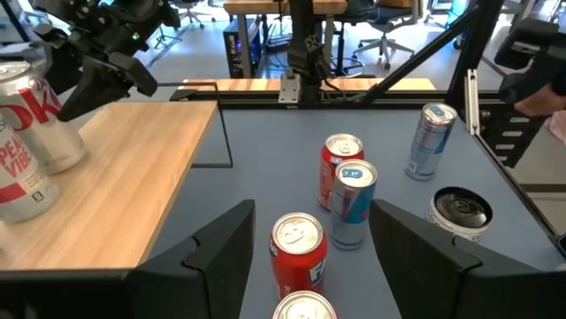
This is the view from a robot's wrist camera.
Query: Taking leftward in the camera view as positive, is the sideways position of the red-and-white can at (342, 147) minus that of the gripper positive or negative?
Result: negative
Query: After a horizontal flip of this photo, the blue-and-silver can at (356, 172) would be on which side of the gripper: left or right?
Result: left
